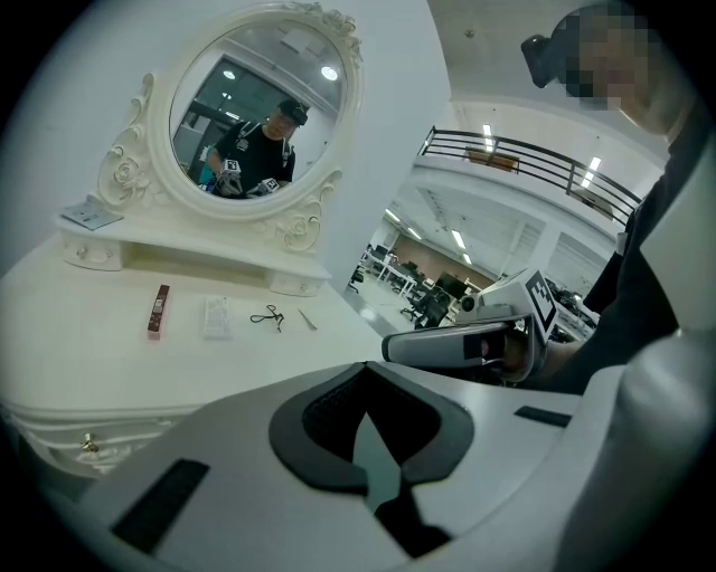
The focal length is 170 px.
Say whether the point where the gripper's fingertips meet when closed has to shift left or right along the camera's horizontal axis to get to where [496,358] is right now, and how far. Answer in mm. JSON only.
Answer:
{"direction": "right", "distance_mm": 103}

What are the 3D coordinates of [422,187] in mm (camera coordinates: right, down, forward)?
(1156, -1841, 2824)

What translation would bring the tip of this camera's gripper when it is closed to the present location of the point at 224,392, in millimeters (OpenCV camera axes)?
(-195, 95, 60)

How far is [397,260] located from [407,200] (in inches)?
61.33

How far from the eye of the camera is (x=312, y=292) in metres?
0.55

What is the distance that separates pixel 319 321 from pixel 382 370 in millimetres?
387

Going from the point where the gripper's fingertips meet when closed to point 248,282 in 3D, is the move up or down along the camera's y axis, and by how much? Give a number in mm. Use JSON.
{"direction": "up", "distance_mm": 60}

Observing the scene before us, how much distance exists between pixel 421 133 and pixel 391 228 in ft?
11.58

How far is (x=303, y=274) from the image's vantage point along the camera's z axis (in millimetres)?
479

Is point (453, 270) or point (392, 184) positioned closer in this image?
point (392, 184)

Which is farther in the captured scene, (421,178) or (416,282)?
(416,282)

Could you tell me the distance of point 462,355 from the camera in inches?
4.22

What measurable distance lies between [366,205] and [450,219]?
12.342 ft

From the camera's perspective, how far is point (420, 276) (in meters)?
4.25

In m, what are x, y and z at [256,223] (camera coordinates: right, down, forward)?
(-0.304, -0.177, 0.432)

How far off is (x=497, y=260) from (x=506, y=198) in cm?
236.9

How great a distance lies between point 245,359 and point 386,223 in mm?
4238

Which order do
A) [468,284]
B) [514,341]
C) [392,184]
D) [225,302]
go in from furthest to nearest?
1. [468,284]
2. [392,184]
3. [225,302]
4. [514,341]

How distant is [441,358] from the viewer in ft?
0.35

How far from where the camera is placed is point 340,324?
49.3 centimetres

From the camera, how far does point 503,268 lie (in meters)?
3.49

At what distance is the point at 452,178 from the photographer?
219.8 cm

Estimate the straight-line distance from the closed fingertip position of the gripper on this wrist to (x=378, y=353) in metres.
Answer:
0.37

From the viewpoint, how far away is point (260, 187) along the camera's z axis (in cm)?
40.1

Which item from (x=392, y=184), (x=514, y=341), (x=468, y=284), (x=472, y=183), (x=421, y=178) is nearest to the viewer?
(x=514, y=341)

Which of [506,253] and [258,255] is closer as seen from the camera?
[258,255]

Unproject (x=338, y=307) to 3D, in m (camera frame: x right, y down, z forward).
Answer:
(-0.079, 0.083, 0.590)
